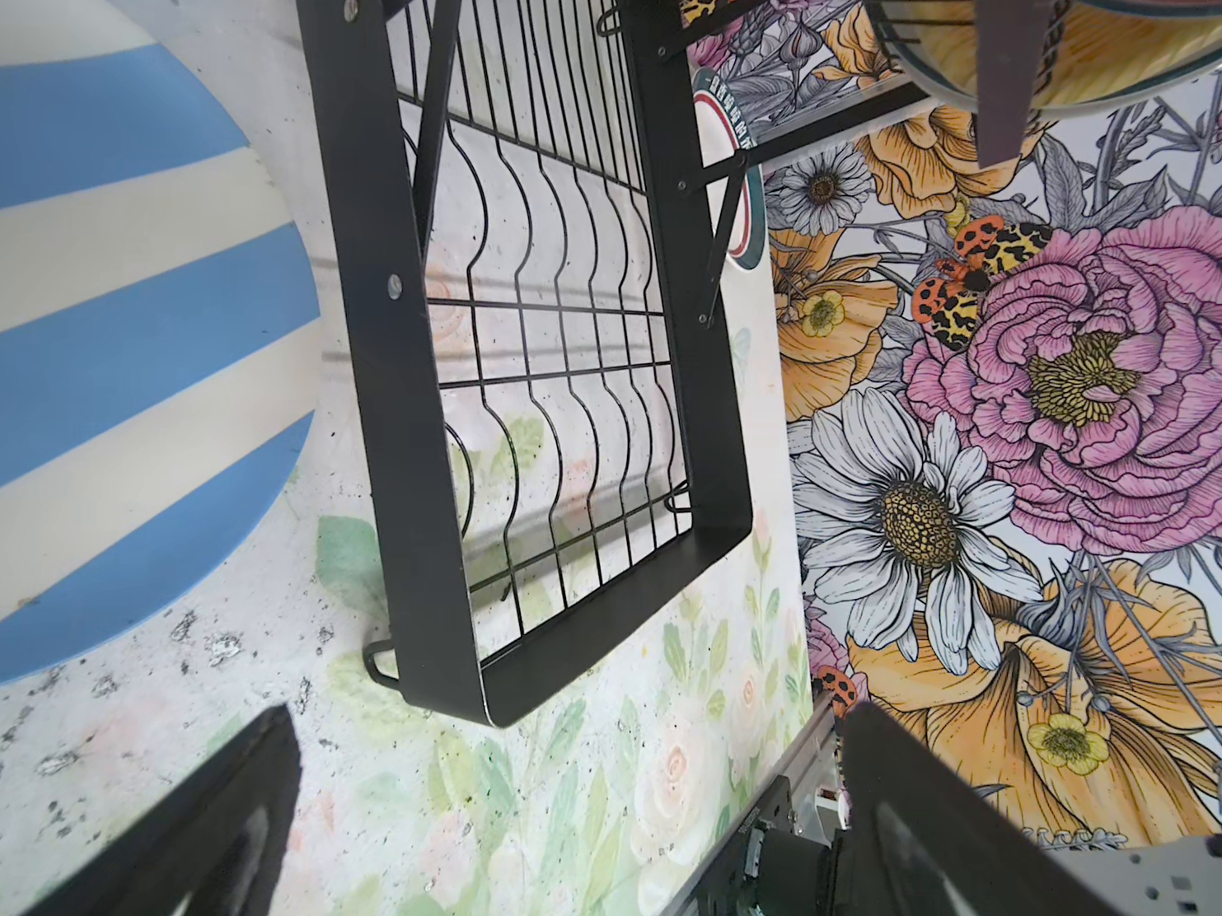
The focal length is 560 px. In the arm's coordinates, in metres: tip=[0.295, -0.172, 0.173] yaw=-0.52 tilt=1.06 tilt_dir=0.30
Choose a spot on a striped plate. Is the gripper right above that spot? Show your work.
Striped plate: at (63, 306)
Spot straight below the gripper: (208, 650)
Offset right in the image ≈ -0.055 m
Offset up in the image ≈ 0.100 m
Image right, in the arm's axes = (cos(yaw), sin(yaw)) = (cos(-0.52), sin(-0.52)) = (0.868, -0.497)
Image up, in the arm's axes = (-sin(yaw), cos(yaw)) = (0.497, 0.868)
Move = offset right × image right + offset up × image up = -0.055 × (0.868, -0.497) + 0.100 × (0.497, 0.868) = (0.002, 0.114) m
Goal = tip + move = (0.295, -0.172) + (0.002, 0.114) = (0.297, -0.058) m
Distance to move = √(0.002² + 0.114²) = 0.114 m
Lined up (within 0.02 m)? 0.114 ≥ 0.02, so no
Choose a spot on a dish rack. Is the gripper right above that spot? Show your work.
Dish rack: at (531, 240)
Spot straight below the gripper: (208, 650)
Offset right in the image ≈ 0.141 m
Offset up in the image ≈ 0.204 m
Image right, in the arm's axes = (cos(yaw), sin(yaw)) = (cos(-0.52), sin(-0.52)) = (0.868, -0.497)
Image up, in the arm's axes = (-sin(yaw), cos(yaw)) = (0.497, 0.868)
Move = offset right × image right + offset up × image up = 0.141 × (0.868, -0.497) + 0.204 × (0.497, 0.868) = (0.224, 0.107) m
Goal = tip + move = (0.295, -0.172) + (0.224, 0.107) = (0.519, -0.065) m
Distance to move = √(0.224² + 0.107²) = 0.248 m
Lined up (within 0.02 m)? 0.248 ≥ 0.02, so no
